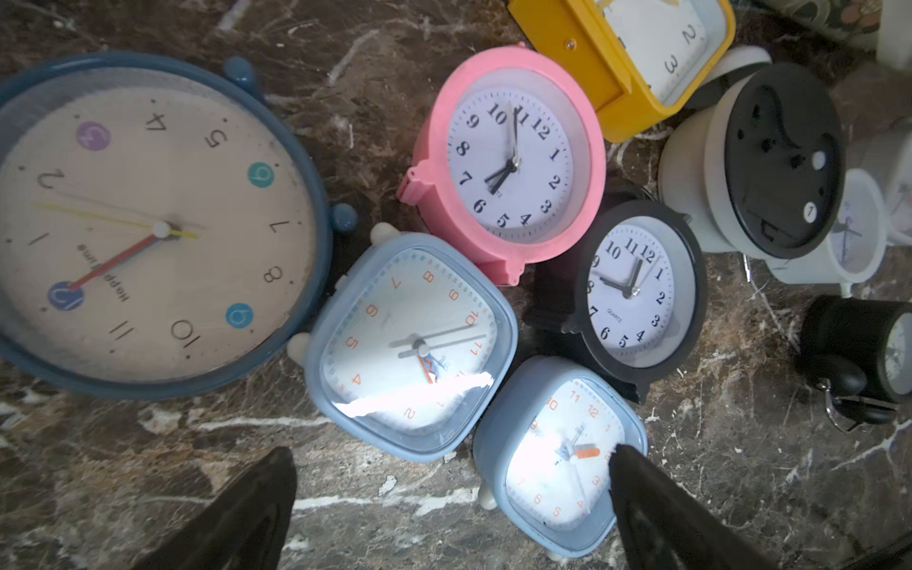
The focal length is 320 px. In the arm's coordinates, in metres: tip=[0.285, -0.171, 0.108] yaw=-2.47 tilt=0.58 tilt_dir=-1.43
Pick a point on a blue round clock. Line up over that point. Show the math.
Blue round clock: at (166, 236)
Spot straight below the gripper: (411, 397)
Offset right in the picture ≈ -0.098 m
Offset up in the picture ≈ 0.069 m
Picture right, in the arm's axes = (cos(yaw), sin(yaw)) = (cos(-2.47), sin(-2.47)) = (-0.783, -0.622)
Picture up, in the arm's axes = (-sin(yaw), cos(yaw)) = (0.622, -0.783)
Move = offset right × picture right + offset up × picture up = -0.098 × (-0.783, -0.622) + 0.069 × (0.622, -0.783) = (0.120, 0.007) m
Goal = tip + move = (0.285, -0.171) + (0.120, 0.007) = (0.405, -0.164) m
Length of the move = √(0.120² + 0.007²) = 0.120 m
Lined up to begin with (within 0.02 m)? 0.120 ≥ 0.02, so no
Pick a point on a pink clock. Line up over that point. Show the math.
Pink clock: at (505, 179)
Spot straight below the gripper: (411, 397)
Offset right in the picture ≈ 0.053 m
Offset up in the picture ≈ 0.106 m
Picture right, in the arm's axes = (cos(yaw), sin(yaw)) = (cos(-2.47), sin(-2.47)) = (-0.783, -0.622)
Picture up, in the arm's axes = (-sin(yaw), cos(yaw)) = (0.622, -0.783)
Move = offset right × picture right + offset up × picture up = 0.053 × (-0.783, -0.622) + 0.106 × (0.622, -0.783) = (0.024, -0.116) m
Goal = tip + move = (0.285, -0.171) + (0.024, -0.116) = (0.309, -0.287) m
Length of the move = √(0.024² + (-0.116)²) = 0.118 m
Lined up to begin with (within 0.02 m)? 0.118 ≥ 0.02, so no
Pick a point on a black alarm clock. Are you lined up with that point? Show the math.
Black alarm clock: at (619, 299)
Spot straight below the gripper: (411, 397)
Offset right in the picture ≈ 0.135 m
Offset up in the picture ≈ 0.042 m
Picture right, in the arm's axes = (cos(yaw), sin(yaw)) = (cos(-2.47), sin(-2.47)) = (-0.783, -0.622)
Picture up, in the arm's axes = (-sin(yaw), cos(yaw)) = (0.622, -0.783)
Move = offset right × picture right + offset up × picture up = 0.135 × (-0.783, -0.622) + 0.042 × (0.622, -0.783) = (-0.080, -0.117) m
Goal = tip + move = (0.285, -0.171) + (-0.080, -0.117) = (0.205, -0.288) m
Length of the move = √((-0.080)² + (-0.117)²) = 0.142 m
Lined up (within 0.02 m)? 0.142 ≥ 0.02, so no
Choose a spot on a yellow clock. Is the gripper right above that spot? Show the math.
Yellow clock: at (641, 50)
Spot straight below the gripper: (411, 397)
Offset right in the picture ≈ 0.146 m
Offset up in the picture ≈ 0.190 m
Picture right, in the arm's axes = (cos(yaw), sin(yaw)) = (cos(-2.47), sin(-2.47)) = (-0.783, -0.622)
Picture up, in the arm's axes = (-sin(yaw), cos(yaw)) = (0.622, -0.783)
Move = offset right × picture right + offset up × picture up = 0.146 × (-0.783, -0.622) + 0.190 × (0.622, -0.783) = (0.004, -0.240) m
Goal = tip + move = (0.285, -0.171) + (0.004, -0.240) = (0.289, -0.411) m
Length of the move = √(0.004² + (-0.240)²) = 0.240 m
Lined up (within 0.02 m)? 0.240 ≥ 0.02, so no
